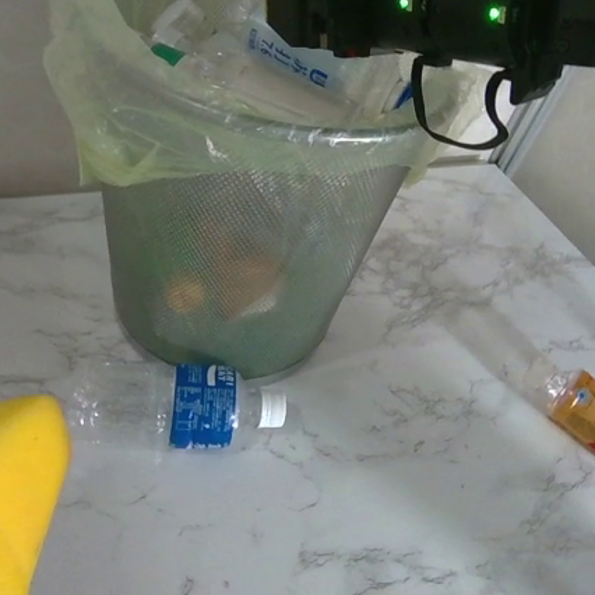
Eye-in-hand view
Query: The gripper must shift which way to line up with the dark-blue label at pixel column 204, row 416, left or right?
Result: My answer: left.
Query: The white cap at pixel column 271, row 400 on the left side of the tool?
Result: yep
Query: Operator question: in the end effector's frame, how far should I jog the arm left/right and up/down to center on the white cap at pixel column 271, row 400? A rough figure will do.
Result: It's 5 cm to the left and 24 cm down.
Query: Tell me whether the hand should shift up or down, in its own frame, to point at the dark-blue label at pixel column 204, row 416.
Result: Move the gripper down.
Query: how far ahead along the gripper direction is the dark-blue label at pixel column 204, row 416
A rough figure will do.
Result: I'd say 23 cm.
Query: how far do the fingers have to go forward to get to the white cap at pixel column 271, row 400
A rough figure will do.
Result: 26 cm or so.
